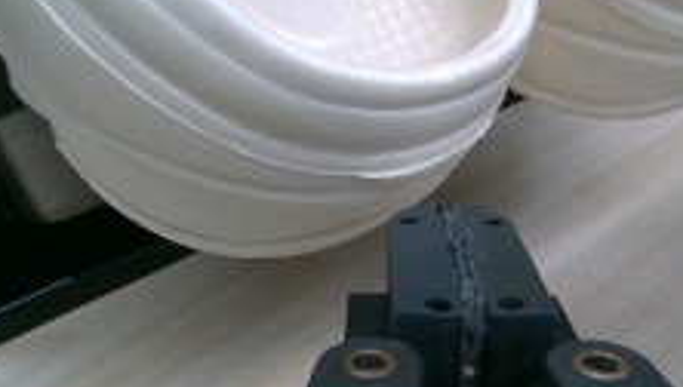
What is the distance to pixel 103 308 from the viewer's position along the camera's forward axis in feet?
0.743

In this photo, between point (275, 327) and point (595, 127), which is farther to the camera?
point (595, 127)

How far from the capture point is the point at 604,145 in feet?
0.946

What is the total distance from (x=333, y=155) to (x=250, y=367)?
0.112 metres

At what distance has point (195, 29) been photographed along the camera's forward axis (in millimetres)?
105

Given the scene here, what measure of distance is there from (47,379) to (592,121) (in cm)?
24.2

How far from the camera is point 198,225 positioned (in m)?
0.135

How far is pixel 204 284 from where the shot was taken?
233mm

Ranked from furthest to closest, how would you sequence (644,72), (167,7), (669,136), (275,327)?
(669,136), (275,327), (644,72), (167,7)

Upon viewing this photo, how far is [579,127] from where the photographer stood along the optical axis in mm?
298

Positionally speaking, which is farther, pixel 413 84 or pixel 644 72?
pixel 644 72

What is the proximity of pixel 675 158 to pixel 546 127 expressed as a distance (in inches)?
2.24

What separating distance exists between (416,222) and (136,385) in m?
0.137

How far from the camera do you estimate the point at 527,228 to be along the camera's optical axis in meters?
0.252

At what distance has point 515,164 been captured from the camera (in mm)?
279

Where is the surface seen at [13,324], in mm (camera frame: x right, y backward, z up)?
(-103, -216, -41)

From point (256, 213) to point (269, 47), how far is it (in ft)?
0.117

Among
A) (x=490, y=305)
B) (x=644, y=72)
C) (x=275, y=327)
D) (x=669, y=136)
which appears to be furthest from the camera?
(x=669, y=136)

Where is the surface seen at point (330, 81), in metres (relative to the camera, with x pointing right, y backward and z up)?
(-0.002, -0.111, 0.018)

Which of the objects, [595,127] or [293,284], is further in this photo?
[595,127]

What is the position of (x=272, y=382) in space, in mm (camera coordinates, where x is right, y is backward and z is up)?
(-21, -206, -59)

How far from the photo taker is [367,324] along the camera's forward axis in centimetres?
8.9
